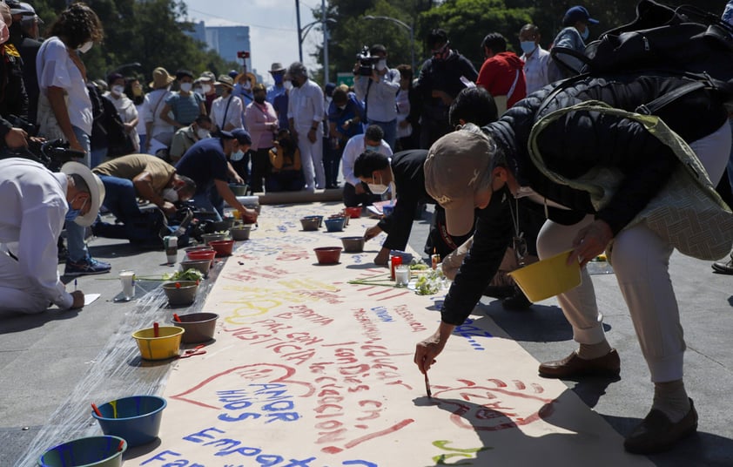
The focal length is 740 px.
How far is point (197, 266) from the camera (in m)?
5.31
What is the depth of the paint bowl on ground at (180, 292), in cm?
452.3
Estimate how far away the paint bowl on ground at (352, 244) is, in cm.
619.5
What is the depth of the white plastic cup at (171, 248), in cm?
614.5
